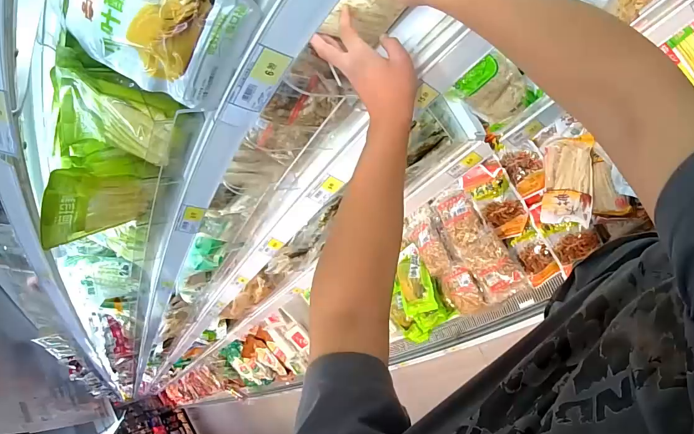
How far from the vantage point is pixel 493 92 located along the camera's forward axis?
67.5 cm

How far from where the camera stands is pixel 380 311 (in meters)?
0.385

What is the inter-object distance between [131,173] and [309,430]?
35.8cm

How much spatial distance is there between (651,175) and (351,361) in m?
0.273

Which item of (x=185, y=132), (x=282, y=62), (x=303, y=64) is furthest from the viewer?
(x=303, y=64)

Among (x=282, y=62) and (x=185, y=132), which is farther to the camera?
(x=185, y=132)

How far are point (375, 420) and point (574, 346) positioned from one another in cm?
18.2

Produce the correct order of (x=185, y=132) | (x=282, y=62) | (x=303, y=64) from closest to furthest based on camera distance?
(x=282, y=62) → (x=185, y=132) → (x=303, y=64)

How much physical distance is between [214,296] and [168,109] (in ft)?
3.092

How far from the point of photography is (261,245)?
87.9 cm

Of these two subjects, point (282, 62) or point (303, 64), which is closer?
point (282, 62)

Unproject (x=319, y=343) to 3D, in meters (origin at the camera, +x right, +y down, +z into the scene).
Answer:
(-0.029, 0.122, 0.357)

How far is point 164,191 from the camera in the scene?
0.504m

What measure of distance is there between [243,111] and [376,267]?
210 mm

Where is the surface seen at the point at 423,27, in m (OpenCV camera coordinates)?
(0.095, -0.254, 0.458)

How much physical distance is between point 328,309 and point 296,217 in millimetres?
435

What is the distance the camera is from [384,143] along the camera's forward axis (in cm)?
41.4

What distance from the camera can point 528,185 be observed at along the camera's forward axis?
874 mm

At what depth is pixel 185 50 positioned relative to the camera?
297 millimetres

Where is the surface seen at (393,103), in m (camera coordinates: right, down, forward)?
(0.051, -0.130, 0.422)

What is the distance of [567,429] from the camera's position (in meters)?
0.166

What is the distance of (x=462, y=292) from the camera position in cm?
108.9
